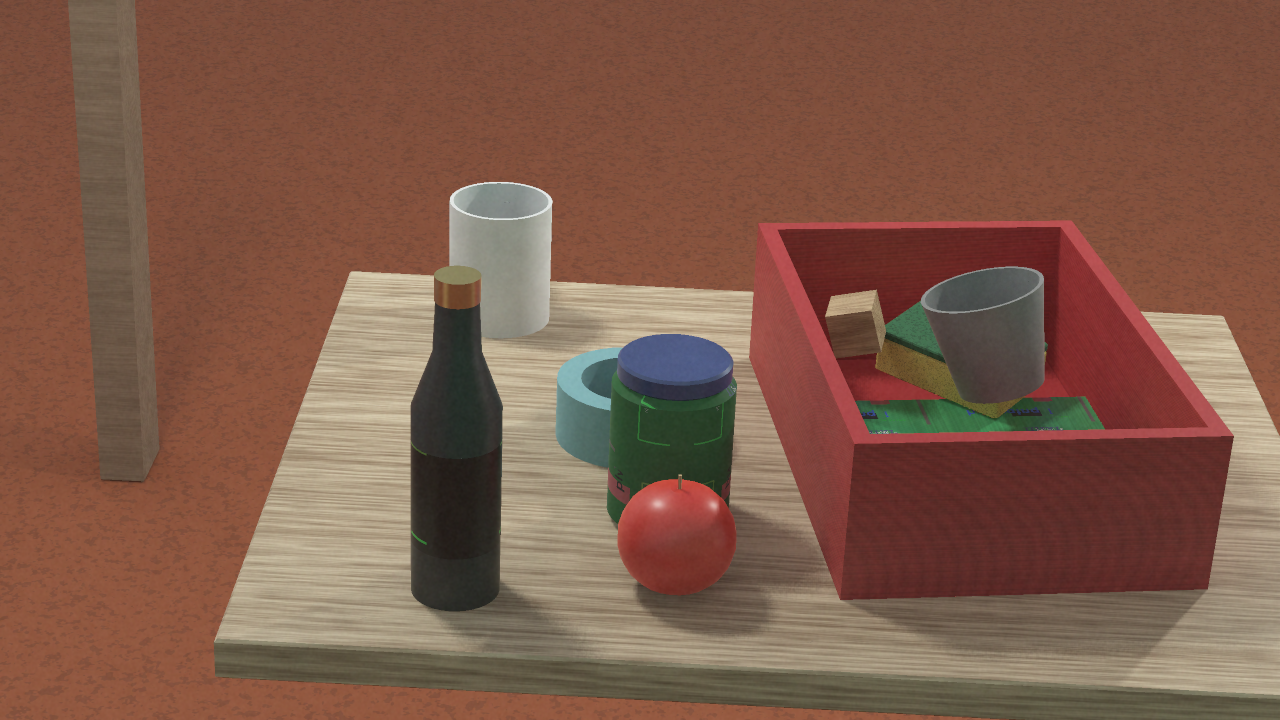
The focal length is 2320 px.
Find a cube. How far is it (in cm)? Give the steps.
Pixel: (855, 324)
Opposite edges: (851, 293), (859, 354)
Apparent span = sqrt((859 - 851)^2 + (354 - 293)^2) = 62 px
Actual span: about 4.7 cm
Depth = focal length * actual span / apparent span = 2320 * 4.7 / 62 = 175.9 cm
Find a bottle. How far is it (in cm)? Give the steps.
Pixel: (456, 457)
Opposite edges: (456, 266), (456, 610)
Apparent span = 610 - 266 = 344 px
Actual span: about 23.6 cm
Depth = focal length * actual span / apparent span = 2320 * 23.6 / 344 = 159.2 cm
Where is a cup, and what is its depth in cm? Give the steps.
Pixel: (992, 336)
Opposite edges: (935, 336), (1043, 335)
Apparent span = sqrt((1043 - 935)^2 + (336 - 335)^2) = 108 px
Actual span: about 7.6 cm
Depth = focal length * actual span / apparent span = 2320 * 7.6 / 108 = 163.3 cm
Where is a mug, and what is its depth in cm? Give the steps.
Pixel: (505, 253)
Opposite edges: (500, 182), (500, 337)
Apparent span = 337 - 182 = 155 px
Actual span: about 13.6 cm
Depth = focal length * actual span / apparent span = 2320 * 13.6 / 155 = 203.6 cm
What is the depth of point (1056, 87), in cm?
482.2
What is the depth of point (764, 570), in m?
1.606
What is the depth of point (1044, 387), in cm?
188.0
